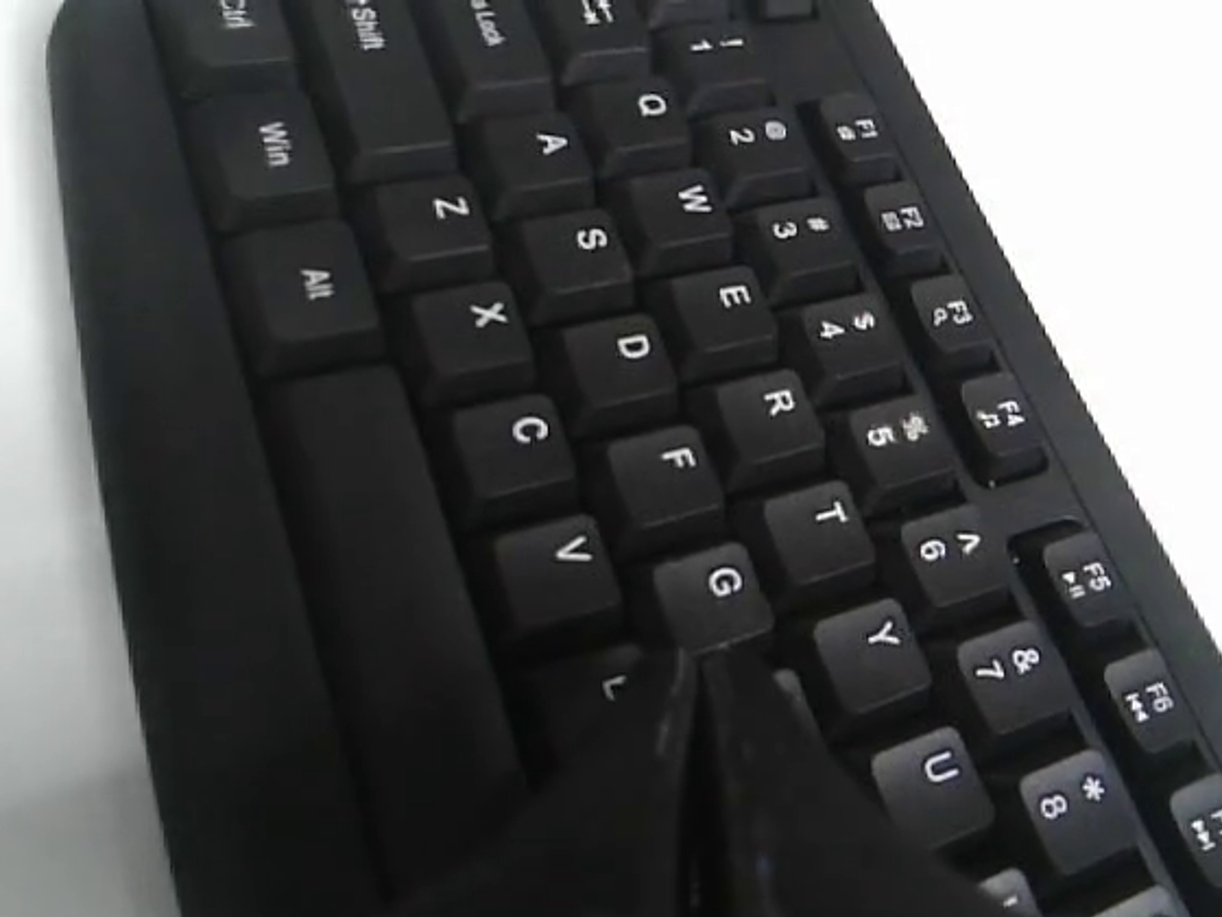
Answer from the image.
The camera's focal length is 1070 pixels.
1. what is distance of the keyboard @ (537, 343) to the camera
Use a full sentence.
From the viewpoint of this photo, the keyboard @ (537, 343) is 15.6 centimetres away.
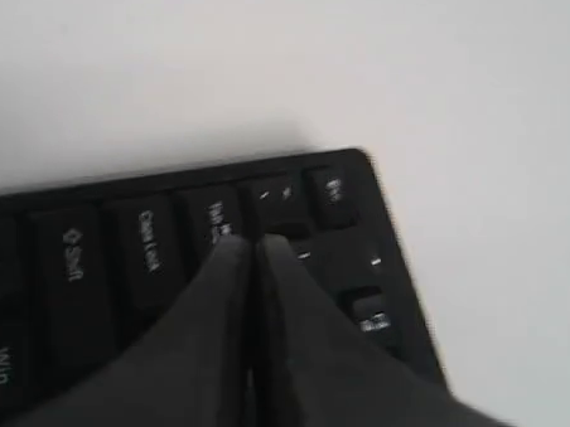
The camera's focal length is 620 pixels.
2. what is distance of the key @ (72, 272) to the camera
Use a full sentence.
From the viewpoint of this photo, the key @ (72, 272) is 14.9 centimetres away.
